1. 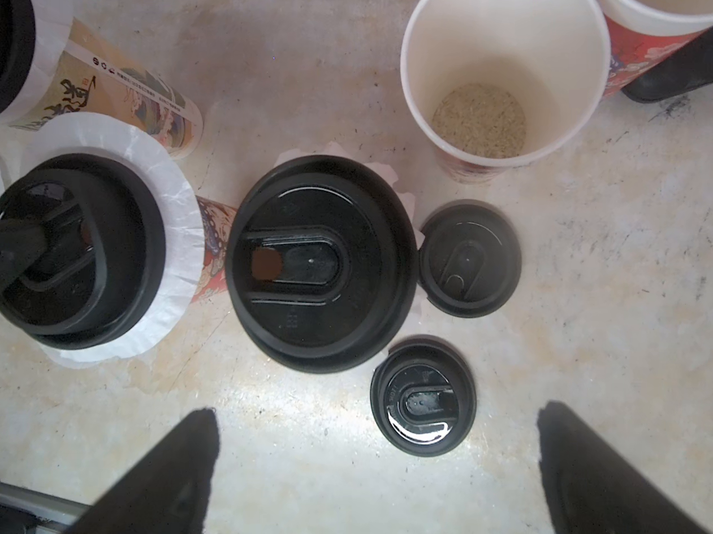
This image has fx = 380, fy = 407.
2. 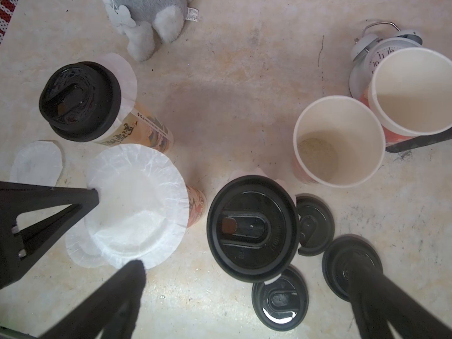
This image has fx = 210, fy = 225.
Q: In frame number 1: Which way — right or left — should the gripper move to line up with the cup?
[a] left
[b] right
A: [b] right
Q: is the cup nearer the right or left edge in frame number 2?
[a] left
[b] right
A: [b] right
